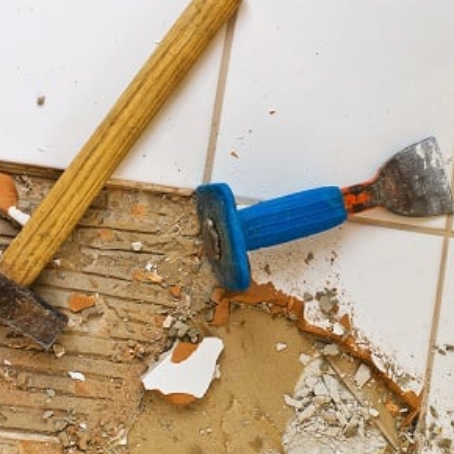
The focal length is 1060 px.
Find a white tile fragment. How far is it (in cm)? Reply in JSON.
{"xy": [185, 370], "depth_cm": 83.8}
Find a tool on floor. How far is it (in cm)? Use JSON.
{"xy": [86, 174], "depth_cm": 81.2}
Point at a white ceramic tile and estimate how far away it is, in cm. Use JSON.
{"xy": [77, 43], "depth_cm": 84.1}
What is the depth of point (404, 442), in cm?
87.5
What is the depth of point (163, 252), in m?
0.848
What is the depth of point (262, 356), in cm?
85.9
